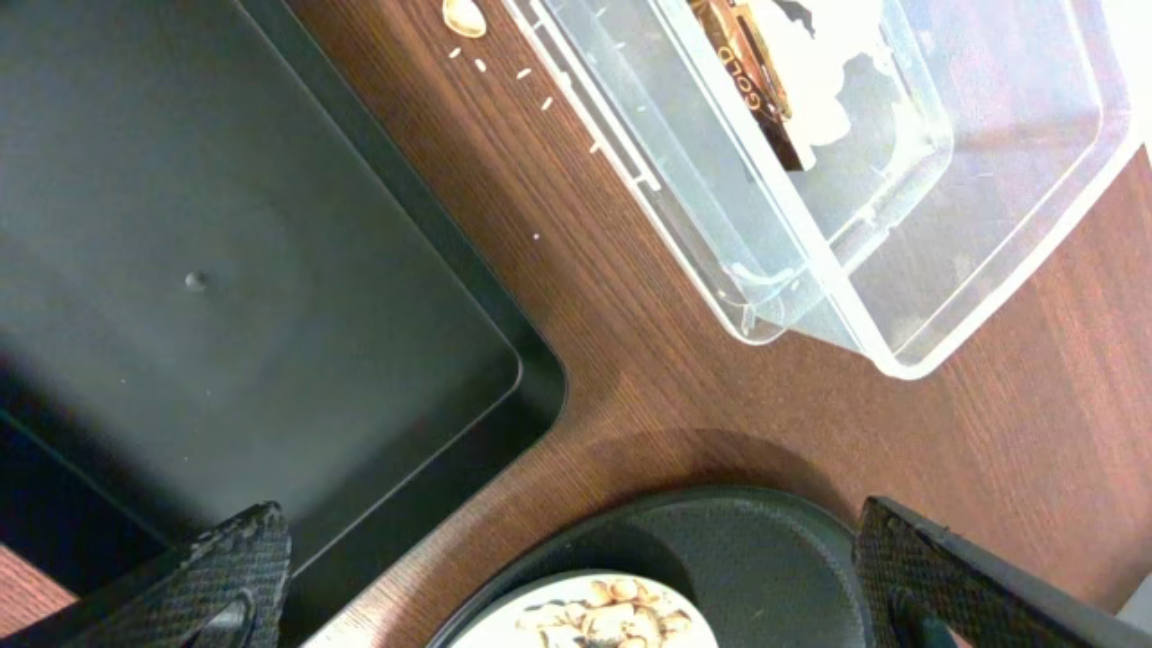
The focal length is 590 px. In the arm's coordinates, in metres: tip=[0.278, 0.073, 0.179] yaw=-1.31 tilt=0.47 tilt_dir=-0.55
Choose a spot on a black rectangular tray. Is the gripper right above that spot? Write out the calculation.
Black rectangular tray: at (274, 344)
Going straight down, the gripper lands at: (432, 345)
Error right in the image ≈ -0.066 m
Error up in the image ≈ 0.003 m
Image right, in the arm's axes = (cos(yaw), sin(yaw)) = (cos(-1.31), sin(-1.31)) = (0.258, -0.966)
Image up, in the arm's axes = (-sin(yaw), cos(yaw)) = (0.966, 0.258)
Move = error right × image right + error up × image up = -0.066 × (0.258, -0.966) + 0.003 × (0.966, 0.258) = (-0.014, 0.065) m
Goal = tip + move = (0.278, 0.073) + (-0.014, 0.065) = (0.264, 0.138) m
Distance to move = √((-0.014)² + 0.065²) = 0.066 m
Lined up (within 0.02 m)? 0.066 ≥ 0.02, so no
